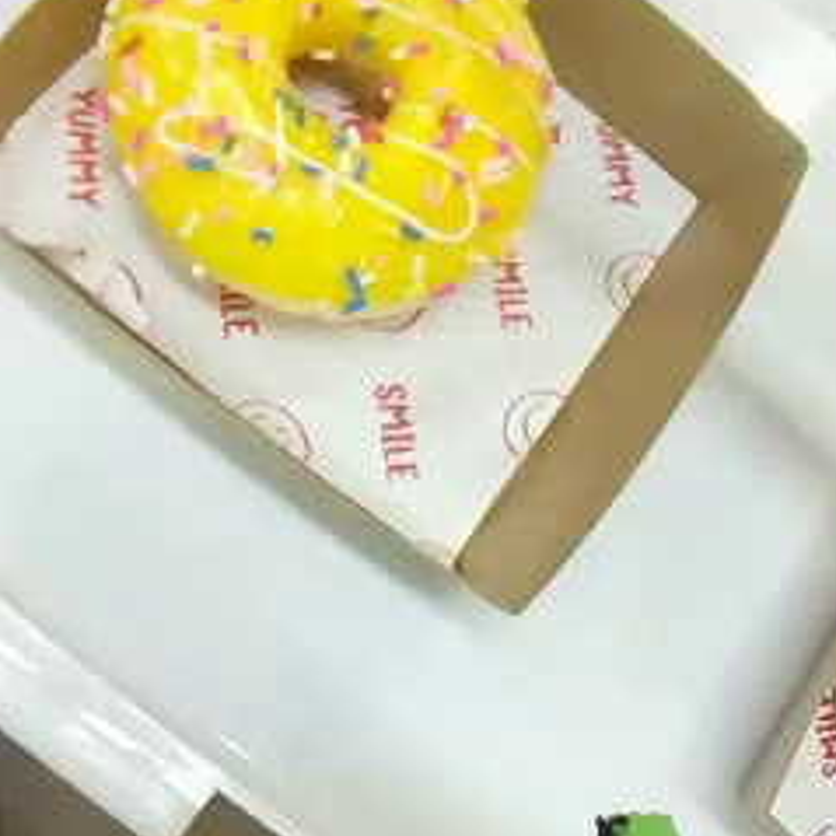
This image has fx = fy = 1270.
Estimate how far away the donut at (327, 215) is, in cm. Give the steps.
Physical size ≈ 8.8 cm
Opposite edges: (106, 103), (547, 103)
Size in the image = 547 − 106 = 441 px
Depth = focal length × physical size ÷ size in the image = 1270 × 8.8 ÷ 441 = 25.3 cm
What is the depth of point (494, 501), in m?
0.263
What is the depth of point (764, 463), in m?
0.281
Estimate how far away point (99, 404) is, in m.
0.250
